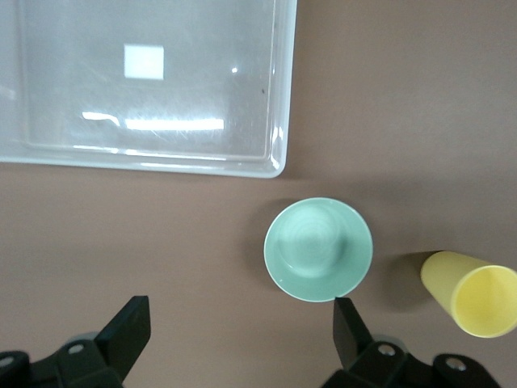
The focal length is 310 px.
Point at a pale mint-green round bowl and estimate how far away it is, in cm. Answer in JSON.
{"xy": [318, 246], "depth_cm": 39.0}
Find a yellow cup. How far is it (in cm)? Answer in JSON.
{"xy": [477, 290], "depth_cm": 35.9}
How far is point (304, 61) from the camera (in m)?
0.361
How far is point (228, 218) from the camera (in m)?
0.386
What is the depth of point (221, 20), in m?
0.355
